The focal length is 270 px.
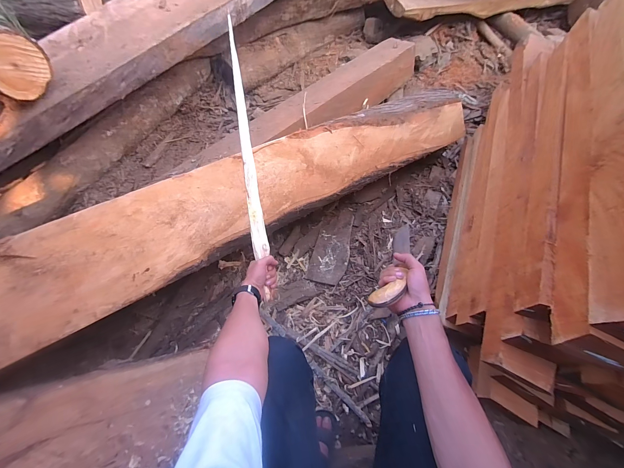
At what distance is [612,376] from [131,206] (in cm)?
107.9

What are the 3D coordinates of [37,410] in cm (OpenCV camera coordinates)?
(-67.2, 43.3, 66.5)

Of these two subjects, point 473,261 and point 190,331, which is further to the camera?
point 190,331

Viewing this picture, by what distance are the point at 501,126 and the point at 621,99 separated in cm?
51.2

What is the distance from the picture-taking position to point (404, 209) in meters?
1.233

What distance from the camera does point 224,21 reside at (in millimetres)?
1063

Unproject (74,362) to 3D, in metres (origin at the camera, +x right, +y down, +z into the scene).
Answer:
(-0.831, 0.450, 0.951)

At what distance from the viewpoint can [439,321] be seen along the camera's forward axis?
44.4 centimetres

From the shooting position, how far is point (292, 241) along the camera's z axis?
1.167m

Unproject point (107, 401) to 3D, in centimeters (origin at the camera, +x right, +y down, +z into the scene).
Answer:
(-51.0, 41.9, 68.0)

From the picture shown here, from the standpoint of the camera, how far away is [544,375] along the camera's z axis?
1.754ft

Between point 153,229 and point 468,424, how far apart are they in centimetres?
82.1

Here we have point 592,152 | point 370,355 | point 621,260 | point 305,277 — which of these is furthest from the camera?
point 305,277

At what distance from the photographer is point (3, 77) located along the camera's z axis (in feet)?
2.465

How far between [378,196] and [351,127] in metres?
0.369

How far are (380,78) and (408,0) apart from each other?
49.1 cm

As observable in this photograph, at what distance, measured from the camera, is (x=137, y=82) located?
100.3cm

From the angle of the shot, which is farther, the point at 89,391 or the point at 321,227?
the point at 321,227

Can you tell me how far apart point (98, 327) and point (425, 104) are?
1557 mm

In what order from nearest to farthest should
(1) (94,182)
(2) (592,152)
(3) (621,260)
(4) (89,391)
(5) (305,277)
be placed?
(3) (621,260), (2) (592,152), (4) (89,391), (5) (305,277), (1) (94,182)

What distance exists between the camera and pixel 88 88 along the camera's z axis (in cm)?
89.6

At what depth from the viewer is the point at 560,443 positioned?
2.789 feet

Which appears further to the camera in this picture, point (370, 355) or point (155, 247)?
point (370, 355)
